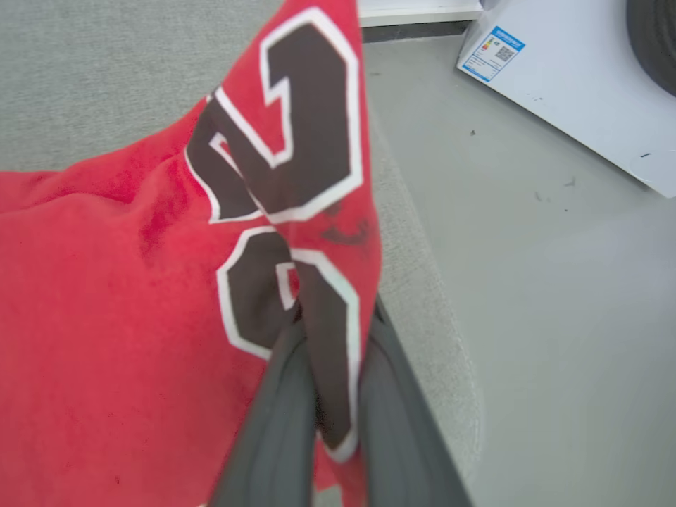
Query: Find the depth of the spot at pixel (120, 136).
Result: ~17.4 cm
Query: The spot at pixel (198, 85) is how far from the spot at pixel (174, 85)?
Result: ~1.3 cm
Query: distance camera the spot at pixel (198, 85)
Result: ~19.5 cm
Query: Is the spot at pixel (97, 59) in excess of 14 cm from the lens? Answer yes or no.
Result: yes
